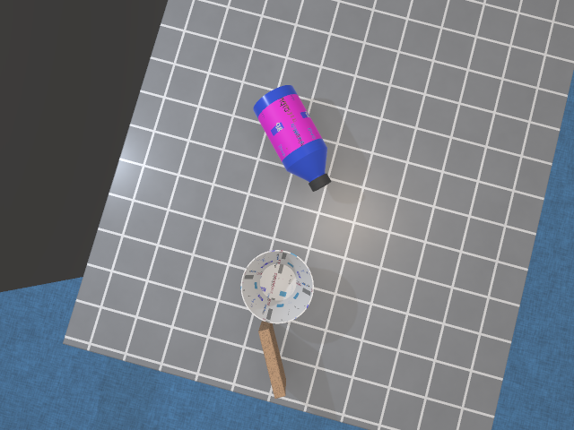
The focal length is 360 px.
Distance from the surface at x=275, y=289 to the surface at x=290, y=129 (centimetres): 23.0 cm
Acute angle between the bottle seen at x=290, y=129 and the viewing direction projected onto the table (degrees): 28°
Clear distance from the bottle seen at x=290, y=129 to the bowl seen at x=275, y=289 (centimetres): 9.2 cm
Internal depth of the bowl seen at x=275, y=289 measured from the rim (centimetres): 5.0 cm
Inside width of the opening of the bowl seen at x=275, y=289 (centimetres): 9.4 cm
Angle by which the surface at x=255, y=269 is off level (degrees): 68°
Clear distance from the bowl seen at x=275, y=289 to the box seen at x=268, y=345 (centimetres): 0.6 cm
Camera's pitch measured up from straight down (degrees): 4°
